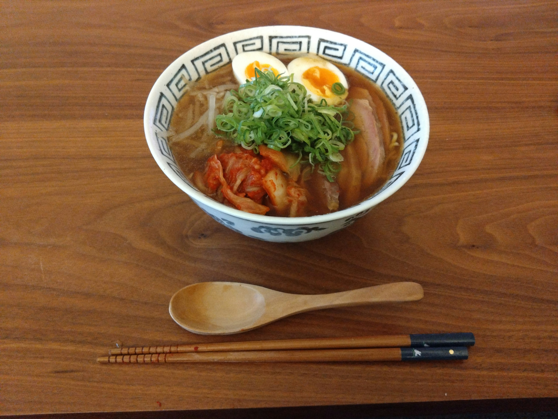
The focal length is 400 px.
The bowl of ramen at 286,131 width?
It measures about 19.5 centimeters.
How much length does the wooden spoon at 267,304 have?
16.1 centimeters end to end.
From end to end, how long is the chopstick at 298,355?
Around 22.2 centimeters long.
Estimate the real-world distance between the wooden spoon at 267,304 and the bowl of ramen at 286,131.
11.3 centimeters
